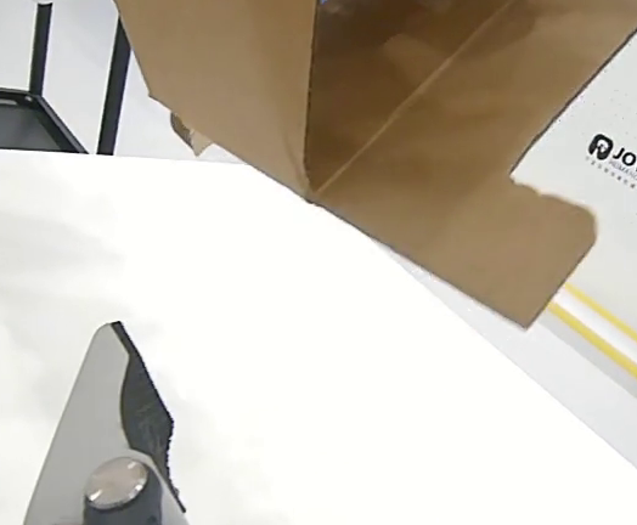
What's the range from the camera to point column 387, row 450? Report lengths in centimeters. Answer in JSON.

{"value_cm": 41.0}

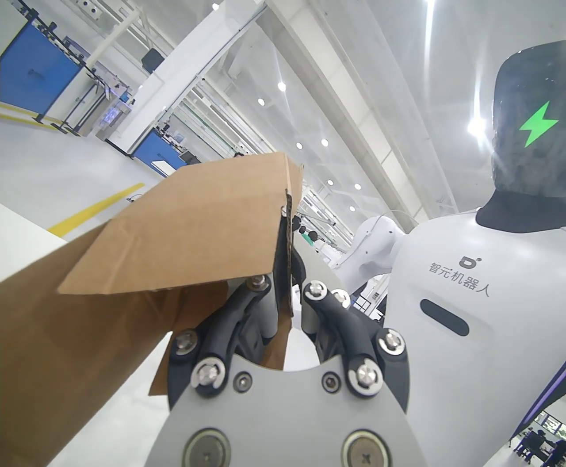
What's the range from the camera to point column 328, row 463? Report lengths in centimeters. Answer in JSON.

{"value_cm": 4.5}

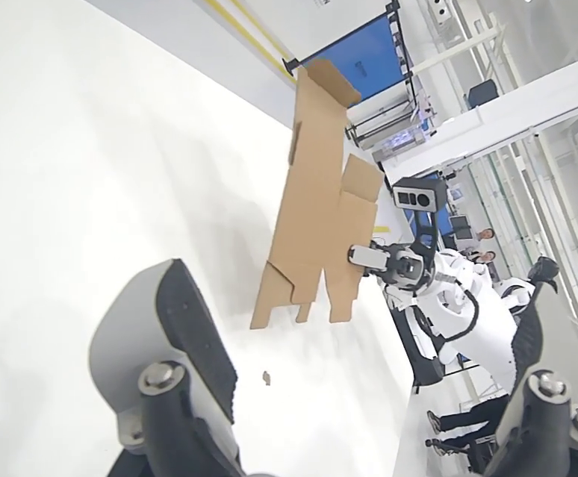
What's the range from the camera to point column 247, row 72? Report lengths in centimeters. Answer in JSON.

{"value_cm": 261.8}

